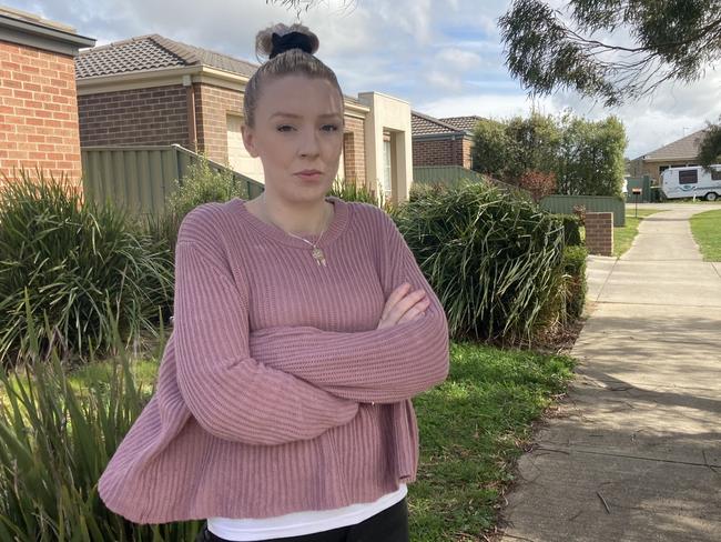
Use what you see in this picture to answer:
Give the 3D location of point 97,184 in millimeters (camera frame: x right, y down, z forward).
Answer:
(-3921, -1279, 9867)

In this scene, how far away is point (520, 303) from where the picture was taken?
6801mm

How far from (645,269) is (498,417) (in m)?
9.33

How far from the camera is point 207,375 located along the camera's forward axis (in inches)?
57.3

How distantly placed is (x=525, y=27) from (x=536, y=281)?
281 cm

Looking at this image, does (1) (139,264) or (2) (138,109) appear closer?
(1) (139,264)

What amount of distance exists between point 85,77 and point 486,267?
8511 millimetres

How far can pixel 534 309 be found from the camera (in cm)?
682

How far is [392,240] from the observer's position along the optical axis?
1.90 meters

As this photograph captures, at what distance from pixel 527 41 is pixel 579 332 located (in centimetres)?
363

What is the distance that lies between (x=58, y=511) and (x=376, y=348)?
48.7 inches

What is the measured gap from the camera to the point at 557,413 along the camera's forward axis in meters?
4.93

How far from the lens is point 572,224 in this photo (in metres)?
10.2

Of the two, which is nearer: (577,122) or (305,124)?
(305,124)

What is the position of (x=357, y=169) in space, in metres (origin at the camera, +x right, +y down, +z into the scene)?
(-0.07, -2.39, 15.64)

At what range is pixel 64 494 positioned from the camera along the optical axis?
193 cm

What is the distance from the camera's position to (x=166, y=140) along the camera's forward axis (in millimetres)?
11375

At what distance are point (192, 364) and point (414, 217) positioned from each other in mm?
6564

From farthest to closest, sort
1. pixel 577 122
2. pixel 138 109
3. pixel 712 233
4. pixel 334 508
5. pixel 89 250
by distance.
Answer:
1. pixel 577 122
2. pixel 712 233
3. pixel 138 109
4. pixel 89 250
5. pixel 334 508

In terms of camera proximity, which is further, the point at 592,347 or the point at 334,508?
the point at 592,347

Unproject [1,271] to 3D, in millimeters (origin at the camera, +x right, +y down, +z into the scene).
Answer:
(-2922, 5, 5398)

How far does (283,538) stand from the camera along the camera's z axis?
1.53 metres

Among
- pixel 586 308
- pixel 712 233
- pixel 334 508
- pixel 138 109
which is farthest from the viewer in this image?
pixel 712 233
